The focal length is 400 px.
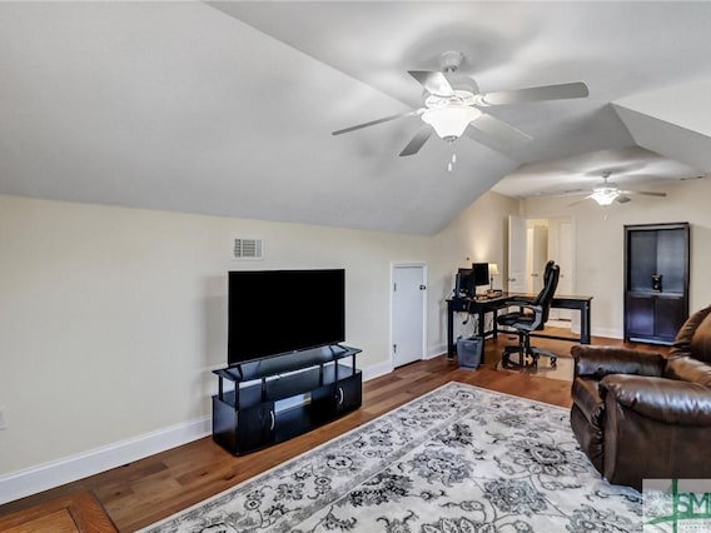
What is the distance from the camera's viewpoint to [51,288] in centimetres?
249

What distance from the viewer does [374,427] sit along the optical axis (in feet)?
10.5

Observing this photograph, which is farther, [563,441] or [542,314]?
[542,314]

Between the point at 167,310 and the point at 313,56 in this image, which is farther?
the point at 167,310

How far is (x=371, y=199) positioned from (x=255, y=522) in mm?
2852

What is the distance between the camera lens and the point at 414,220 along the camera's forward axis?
4.78 meters

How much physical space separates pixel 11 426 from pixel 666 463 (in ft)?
12.2

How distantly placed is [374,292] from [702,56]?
333cm

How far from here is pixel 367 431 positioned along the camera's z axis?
3.14 meters

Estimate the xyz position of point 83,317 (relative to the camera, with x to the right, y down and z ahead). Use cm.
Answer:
(-174, 32, 260)

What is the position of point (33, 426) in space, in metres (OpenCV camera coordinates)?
(-1.92, 0.95, 2.44)

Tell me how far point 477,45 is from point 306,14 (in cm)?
91

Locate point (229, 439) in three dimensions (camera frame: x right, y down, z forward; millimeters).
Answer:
(-895, 1241, 2868)

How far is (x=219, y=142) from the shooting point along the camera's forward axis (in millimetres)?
2641

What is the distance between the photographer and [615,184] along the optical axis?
6038 mm

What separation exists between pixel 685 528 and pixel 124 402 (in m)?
3.38

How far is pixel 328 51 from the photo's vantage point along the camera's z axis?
2.22 metres

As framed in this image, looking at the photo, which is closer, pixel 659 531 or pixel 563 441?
pixel 659 531

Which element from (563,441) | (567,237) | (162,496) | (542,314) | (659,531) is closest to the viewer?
(659,531)

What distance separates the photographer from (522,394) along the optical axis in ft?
12.8

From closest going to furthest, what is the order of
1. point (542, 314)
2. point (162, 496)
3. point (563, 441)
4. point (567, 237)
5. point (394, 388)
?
point (162, 496), point (563, 441), point (394, 388), point (542, 314), point (567, 237)

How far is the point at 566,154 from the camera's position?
402 centimetres

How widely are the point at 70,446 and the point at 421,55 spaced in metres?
3.19
